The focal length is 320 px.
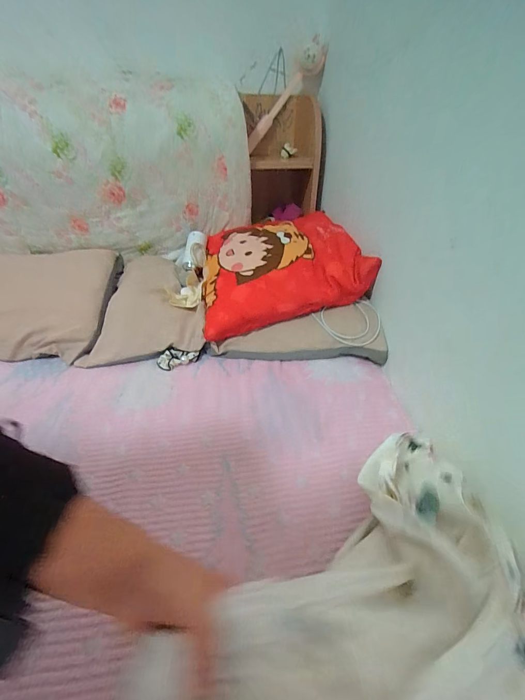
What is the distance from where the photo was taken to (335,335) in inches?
25.96

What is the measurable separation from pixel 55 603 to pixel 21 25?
116.2 cm

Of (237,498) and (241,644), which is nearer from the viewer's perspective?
(241,644)

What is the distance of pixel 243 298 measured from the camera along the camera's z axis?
654 mm

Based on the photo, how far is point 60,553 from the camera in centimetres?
25.5

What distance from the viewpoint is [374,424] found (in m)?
0.539

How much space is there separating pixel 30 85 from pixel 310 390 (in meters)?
0.908

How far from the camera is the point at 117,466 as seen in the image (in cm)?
48.3

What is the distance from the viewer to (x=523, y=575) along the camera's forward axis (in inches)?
14.13

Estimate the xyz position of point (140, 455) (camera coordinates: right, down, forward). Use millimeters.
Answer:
(-187, 162, 497)

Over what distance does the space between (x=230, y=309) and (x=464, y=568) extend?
51.7cm

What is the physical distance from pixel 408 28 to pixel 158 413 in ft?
2.938

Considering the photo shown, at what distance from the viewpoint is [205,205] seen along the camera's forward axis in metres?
0.857

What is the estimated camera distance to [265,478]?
18.25 inches

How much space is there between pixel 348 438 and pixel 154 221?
0.726 m

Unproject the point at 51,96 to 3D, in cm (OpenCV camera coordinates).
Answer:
(-47.2, -56.7, 72.4)

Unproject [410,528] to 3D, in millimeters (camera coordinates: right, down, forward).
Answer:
(154, 186, 337)

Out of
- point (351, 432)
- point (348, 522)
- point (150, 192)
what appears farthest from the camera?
point (150, 192)

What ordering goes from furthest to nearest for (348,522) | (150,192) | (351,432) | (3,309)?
(150,192)
(3,309)
(351,432)
(348,522)

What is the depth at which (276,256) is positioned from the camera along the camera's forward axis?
70.2cm

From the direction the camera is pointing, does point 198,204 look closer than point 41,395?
No

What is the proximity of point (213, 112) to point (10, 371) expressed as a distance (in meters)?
0.752

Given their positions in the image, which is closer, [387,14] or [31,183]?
[387,14]
